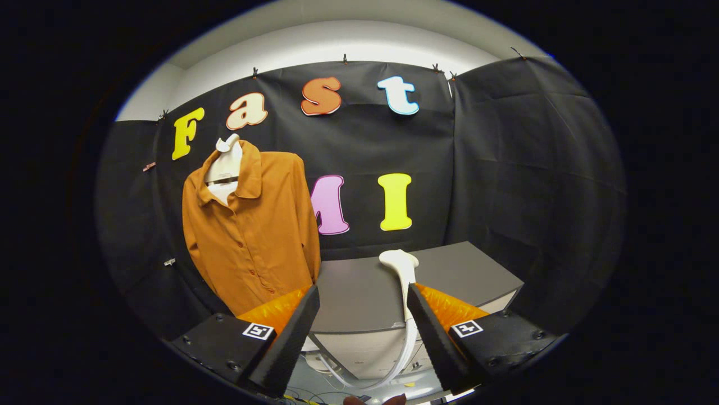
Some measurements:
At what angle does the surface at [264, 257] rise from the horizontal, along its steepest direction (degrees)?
82 deg

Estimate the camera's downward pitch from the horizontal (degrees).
14 deg

